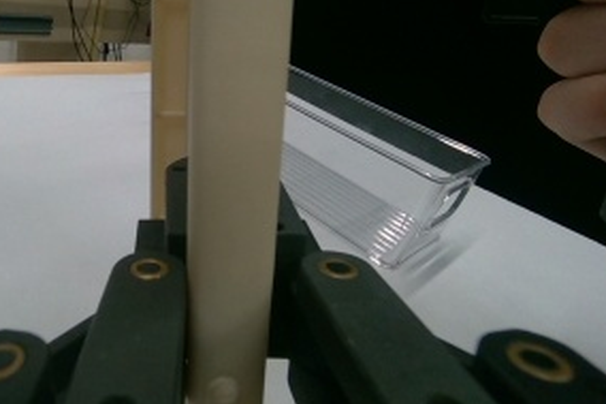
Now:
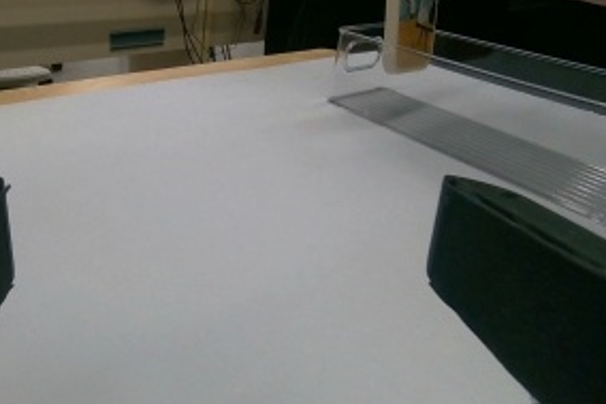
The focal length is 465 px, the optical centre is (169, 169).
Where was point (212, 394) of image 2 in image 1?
out of view
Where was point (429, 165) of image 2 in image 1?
hidden
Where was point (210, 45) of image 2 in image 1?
[102, 41]
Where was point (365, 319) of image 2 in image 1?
hidden
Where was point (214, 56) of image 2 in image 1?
[106, 53]
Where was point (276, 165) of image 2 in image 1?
[83, 182]
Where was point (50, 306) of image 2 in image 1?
out of view
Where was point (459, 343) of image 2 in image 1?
hidden
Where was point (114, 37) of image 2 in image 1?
out of view
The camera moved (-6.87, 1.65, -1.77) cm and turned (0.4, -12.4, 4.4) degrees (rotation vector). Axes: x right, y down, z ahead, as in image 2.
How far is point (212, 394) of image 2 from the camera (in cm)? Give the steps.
In image 1: out of view, so can't triangulate
Depth ≈ 18.1 cm
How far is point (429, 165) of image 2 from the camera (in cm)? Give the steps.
In image 1: hidden, so can't triangulate
Depth ≈ 36.3 cm
